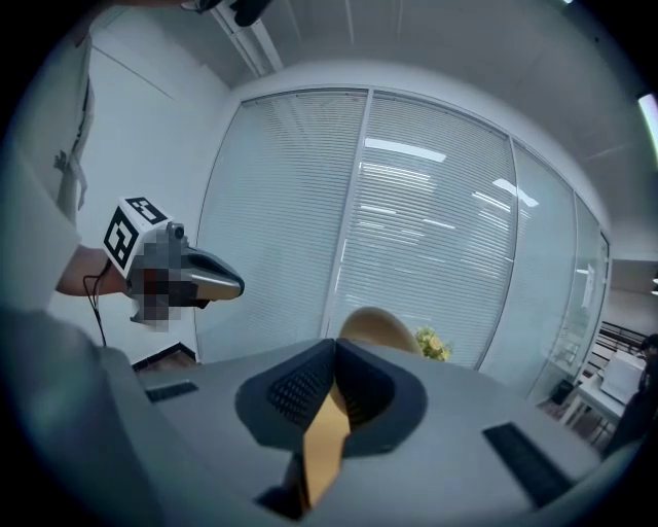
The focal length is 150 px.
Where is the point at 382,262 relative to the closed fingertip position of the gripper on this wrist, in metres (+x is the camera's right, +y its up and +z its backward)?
(0.262, 0.051, -0.677)

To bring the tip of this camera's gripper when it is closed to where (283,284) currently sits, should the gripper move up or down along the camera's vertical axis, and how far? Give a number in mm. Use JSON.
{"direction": "down", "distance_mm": 74}

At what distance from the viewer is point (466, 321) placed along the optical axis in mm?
718

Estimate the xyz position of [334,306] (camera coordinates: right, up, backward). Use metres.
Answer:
(0.004, -0.240, -0.834)

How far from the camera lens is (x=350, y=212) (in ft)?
2.580

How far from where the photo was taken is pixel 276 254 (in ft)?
2.823

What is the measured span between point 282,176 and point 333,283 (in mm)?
700

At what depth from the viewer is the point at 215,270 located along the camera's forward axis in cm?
18.0

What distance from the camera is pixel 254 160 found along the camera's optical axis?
2.811ft

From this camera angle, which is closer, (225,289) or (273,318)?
(225,289)

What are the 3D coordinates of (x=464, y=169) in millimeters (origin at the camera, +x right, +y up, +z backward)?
(773, 554, -673)

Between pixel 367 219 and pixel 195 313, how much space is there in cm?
147.2

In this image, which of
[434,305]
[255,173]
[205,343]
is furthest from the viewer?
[205,343]

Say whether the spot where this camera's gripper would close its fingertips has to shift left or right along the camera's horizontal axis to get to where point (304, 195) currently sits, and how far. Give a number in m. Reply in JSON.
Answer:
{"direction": "left", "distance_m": 0.156}

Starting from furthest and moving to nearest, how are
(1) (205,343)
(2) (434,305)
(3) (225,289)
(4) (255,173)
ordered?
1. (1) (205,343)
2. (4) (255,173)
3. (2) (434,305)
4. (3) (225,289)

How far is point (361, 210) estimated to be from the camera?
2.570ft

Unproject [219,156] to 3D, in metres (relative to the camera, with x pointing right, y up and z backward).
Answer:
(-0.887, 0.820, -0.900)

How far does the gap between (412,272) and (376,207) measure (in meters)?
0.389

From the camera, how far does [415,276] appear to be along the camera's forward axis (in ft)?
2.492

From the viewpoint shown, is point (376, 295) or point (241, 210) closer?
point (376, 295)

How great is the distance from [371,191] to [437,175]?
1.315ft

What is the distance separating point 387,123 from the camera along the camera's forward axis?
0.726m

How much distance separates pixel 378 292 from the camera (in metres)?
0.795

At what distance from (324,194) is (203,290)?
0.781 metres

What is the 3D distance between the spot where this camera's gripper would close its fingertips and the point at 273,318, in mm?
904

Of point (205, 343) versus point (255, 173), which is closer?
point (255, 173)

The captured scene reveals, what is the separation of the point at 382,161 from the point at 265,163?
719 mm
